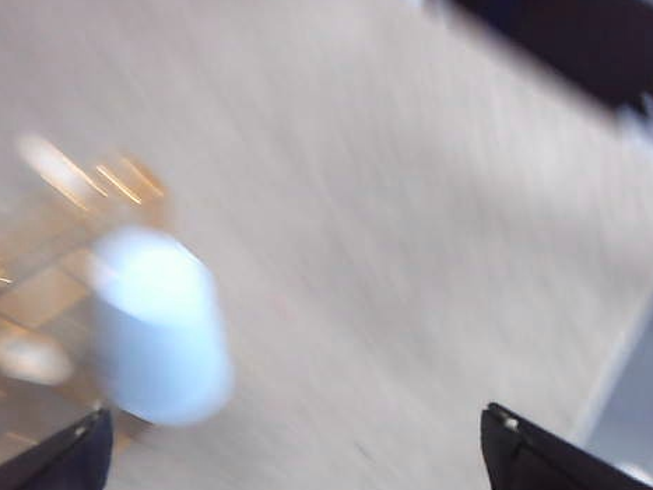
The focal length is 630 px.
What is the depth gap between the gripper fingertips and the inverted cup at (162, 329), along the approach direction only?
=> 22.1 centimetres
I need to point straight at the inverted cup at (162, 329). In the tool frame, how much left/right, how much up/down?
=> 7.7 centimetres left; 7.3 centimetres down
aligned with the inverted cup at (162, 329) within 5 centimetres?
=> no
